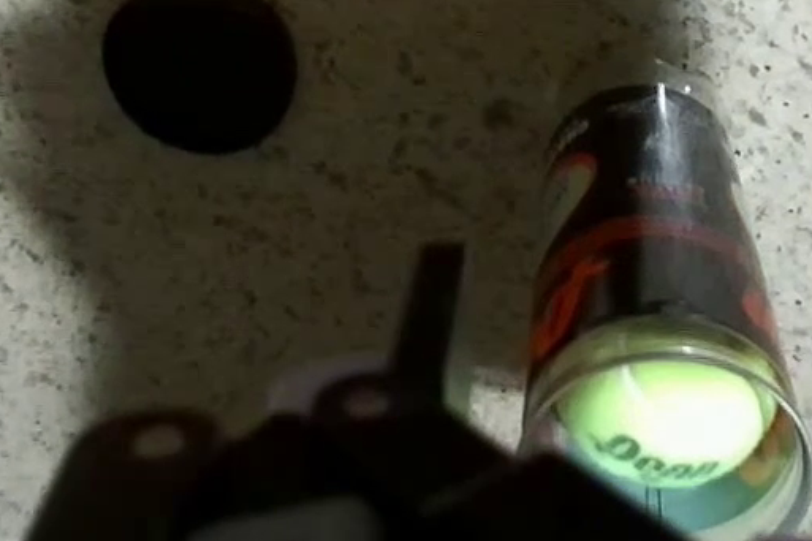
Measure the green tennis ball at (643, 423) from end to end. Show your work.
Actual size ≈ 5.5 cm
Endpoints: (562, 423), (770, 423)
Size in the image = 770 - 562 = 208 px
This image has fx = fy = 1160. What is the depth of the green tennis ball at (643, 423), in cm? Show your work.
Distance = focal length * actual size / size in the image = 1160 * 5.5 / 208 = 30.7 cm
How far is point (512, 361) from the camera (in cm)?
54.6
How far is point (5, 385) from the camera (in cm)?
53.1
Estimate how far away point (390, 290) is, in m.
0.528
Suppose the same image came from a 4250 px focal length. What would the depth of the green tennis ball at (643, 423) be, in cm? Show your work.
Distance = focal length * actual size / size in the image = 4250 * 5.5 / 208 = 112.4 cm
